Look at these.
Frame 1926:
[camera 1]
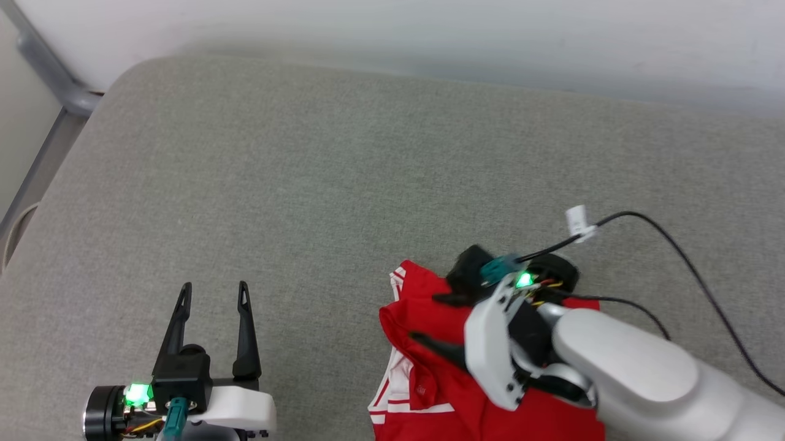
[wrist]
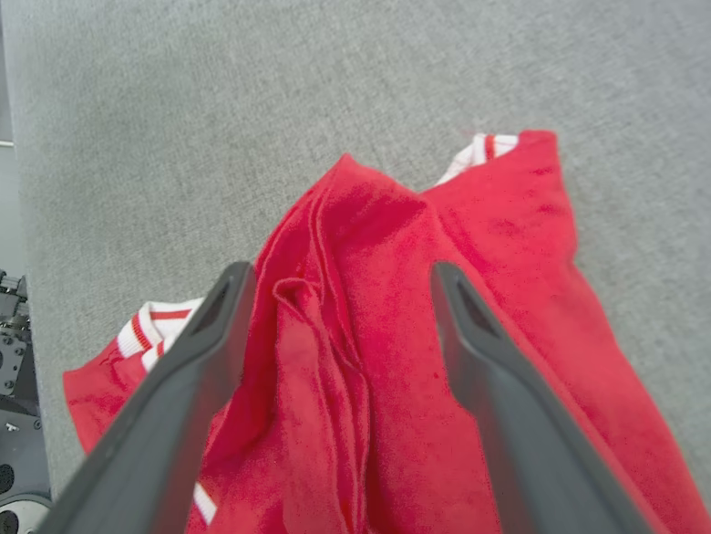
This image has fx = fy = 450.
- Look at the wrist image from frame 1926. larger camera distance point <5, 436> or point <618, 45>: point <5, 436>
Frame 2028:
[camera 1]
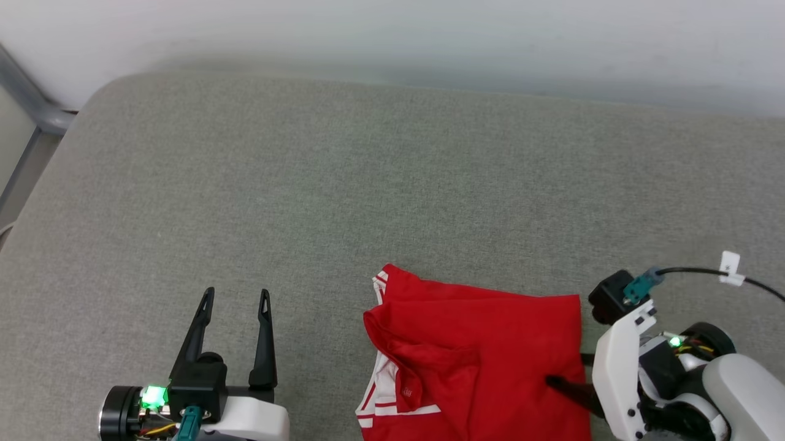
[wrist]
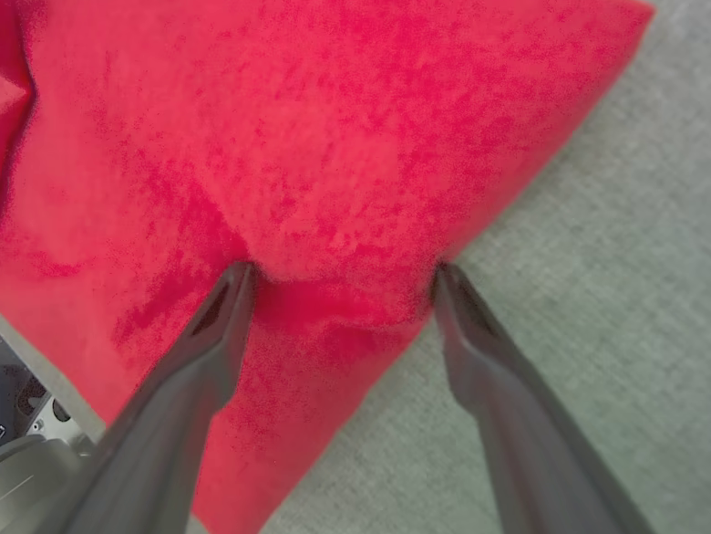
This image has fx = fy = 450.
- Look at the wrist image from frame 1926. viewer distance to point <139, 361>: 16.0 centimeters
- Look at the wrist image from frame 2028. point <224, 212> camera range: 11.9 centimeters
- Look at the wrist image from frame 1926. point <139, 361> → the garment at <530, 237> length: 14.0 centimeters
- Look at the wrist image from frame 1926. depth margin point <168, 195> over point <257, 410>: 5.3 centimeters
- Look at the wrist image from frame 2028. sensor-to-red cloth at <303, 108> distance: 10.9 centimeters
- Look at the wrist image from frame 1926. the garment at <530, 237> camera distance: 12.9 centimeters
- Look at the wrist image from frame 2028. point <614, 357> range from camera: 10.7 centimeters
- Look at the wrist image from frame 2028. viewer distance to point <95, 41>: 12.2 centimeters
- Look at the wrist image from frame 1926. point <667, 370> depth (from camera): 13.6 centimeters
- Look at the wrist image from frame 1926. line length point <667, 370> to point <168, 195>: 19.2 centimeters
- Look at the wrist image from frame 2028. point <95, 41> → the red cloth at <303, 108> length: 6.9 centimeters
